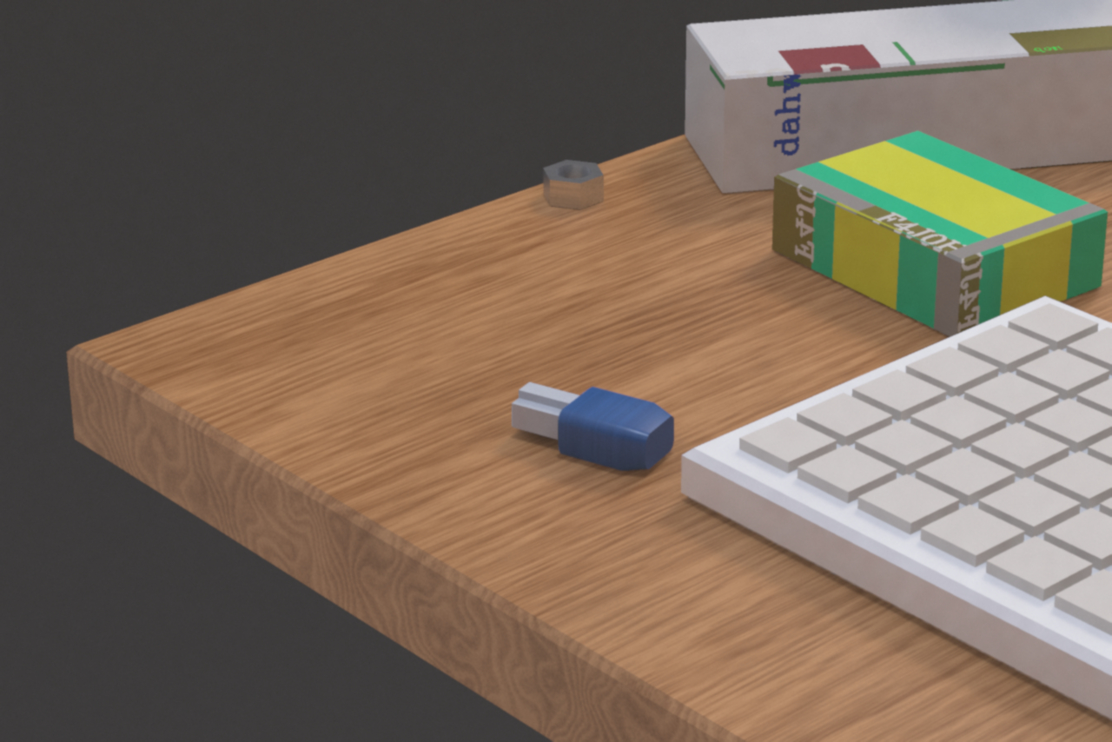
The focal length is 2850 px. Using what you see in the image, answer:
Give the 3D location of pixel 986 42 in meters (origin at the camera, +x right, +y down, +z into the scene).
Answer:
(0.128, -0.098, 0.846)

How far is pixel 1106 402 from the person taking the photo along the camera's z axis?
0.680 m

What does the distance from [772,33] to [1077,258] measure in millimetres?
135

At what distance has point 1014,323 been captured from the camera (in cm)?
71.9

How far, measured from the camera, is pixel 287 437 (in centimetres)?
70.3

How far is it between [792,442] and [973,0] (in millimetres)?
877

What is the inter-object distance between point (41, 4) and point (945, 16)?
0.403 meters

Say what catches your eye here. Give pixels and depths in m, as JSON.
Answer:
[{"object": "box", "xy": [937, 231], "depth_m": 0.754}, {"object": "nut", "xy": [573, 184], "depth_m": 0.825}]

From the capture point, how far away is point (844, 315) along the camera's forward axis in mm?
763

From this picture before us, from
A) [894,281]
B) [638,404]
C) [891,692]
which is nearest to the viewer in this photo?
[891,692]

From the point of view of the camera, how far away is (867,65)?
82.9 centimetres

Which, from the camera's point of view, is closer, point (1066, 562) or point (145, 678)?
point (1066, 562)

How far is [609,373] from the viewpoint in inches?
28.88

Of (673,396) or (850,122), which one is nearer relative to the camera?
(673,396)

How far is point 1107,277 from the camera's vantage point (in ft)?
2.573

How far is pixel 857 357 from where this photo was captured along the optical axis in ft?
2.430

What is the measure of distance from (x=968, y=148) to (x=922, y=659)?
0.273 meters

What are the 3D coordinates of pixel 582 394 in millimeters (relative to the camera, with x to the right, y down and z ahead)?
(6, 6, 695)
